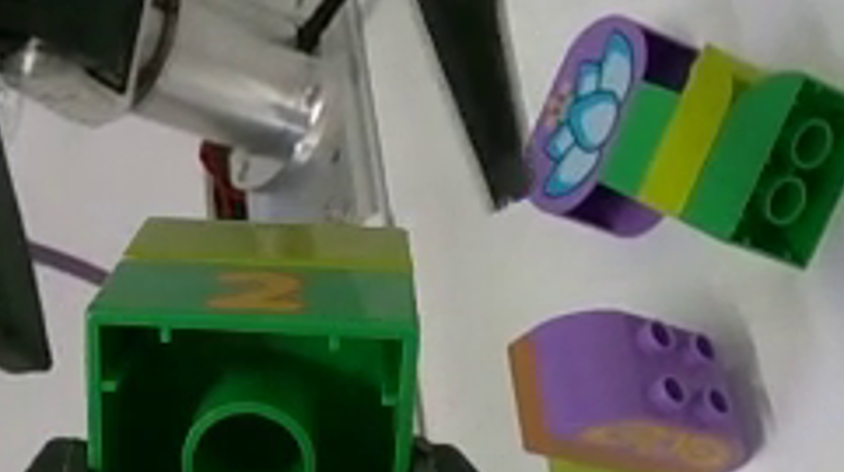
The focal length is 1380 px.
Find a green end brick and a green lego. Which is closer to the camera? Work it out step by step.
Green end brick: pixel (796, 134), depth: about 35.3 cm
Green lego: pixel (250, 347), depth: about 13.8 cm
Compare the depths: 13.8 < 35.3
Answer: green lego
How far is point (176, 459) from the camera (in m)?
0.142
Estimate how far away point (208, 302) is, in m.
0.134
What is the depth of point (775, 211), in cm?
36.4
